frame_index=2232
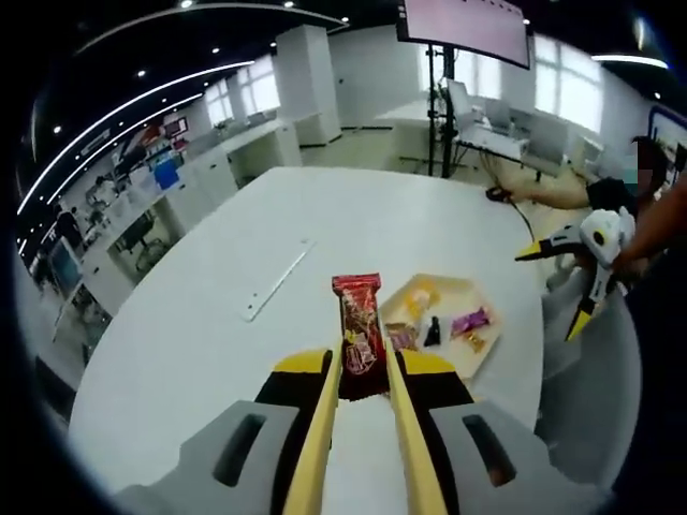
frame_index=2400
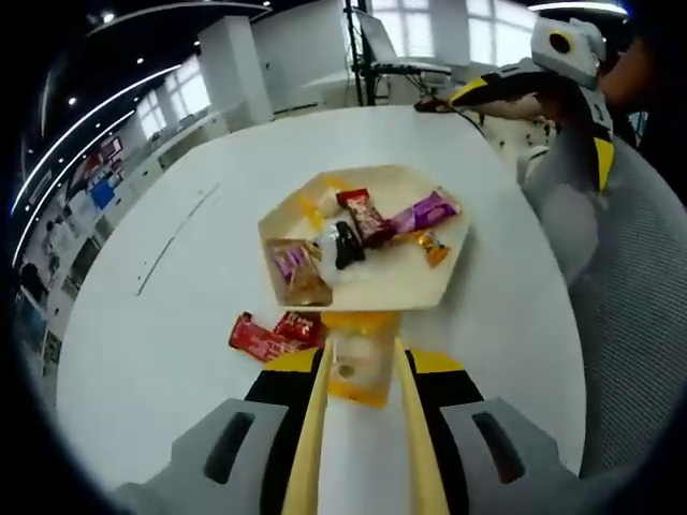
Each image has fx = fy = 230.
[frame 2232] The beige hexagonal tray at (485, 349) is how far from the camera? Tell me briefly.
Depth: 30.7 cm.
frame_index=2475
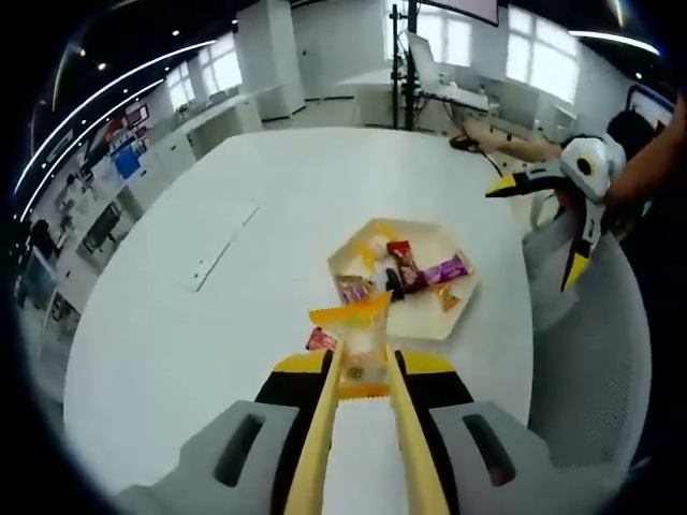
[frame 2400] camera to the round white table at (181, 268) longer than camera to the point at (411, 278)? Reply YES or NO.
YES
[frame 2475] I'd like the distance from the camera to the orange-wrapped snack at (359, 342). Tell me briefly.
Somewhere near 12.4 cm.
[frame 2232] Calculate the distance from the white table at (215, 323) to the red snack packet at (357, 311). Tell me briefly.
Somewhere around 45.3 cm.
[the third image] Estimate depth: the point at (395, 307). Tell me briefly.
That's 30.5 cm.
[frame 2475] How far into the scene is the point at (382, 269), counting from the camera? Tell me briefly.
Around 33.2 cm.
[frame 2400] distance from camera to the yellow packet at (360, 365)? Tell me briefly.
13.5 cm from the camera.
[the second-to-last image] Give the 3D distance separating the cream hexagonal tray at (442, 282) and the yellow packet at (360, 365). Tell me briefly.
Close to 8.3 cm.
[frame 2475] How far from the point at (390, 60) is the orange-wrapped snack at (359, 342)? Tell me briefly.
Straight line: 461.4 cm.
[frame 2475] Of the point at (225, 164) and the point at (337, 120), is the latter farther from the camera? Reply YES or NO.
YES
